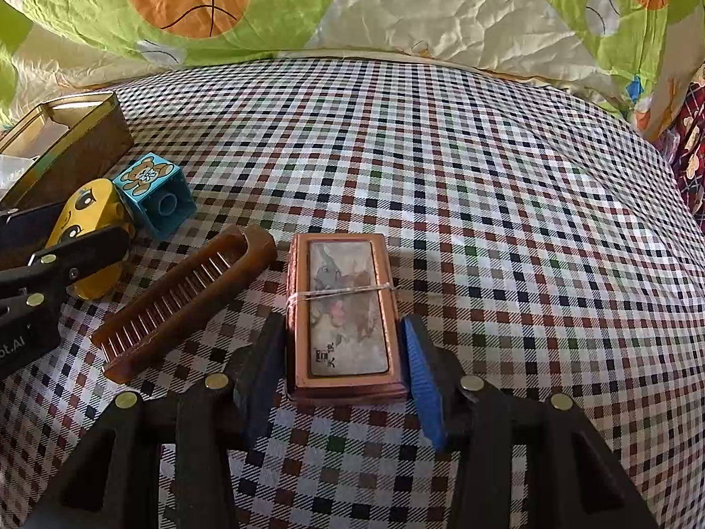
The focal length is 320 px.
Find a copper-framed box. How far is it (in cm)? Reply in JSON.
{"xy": [308, 388], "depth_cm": 9.5}
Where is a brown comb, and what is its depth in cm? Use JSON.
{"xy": [177, 304], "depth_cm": 11.8}
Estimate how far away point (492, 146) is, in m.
0.215
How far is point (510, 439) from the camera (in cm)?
5.2
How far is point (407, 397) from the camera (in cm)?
10.2
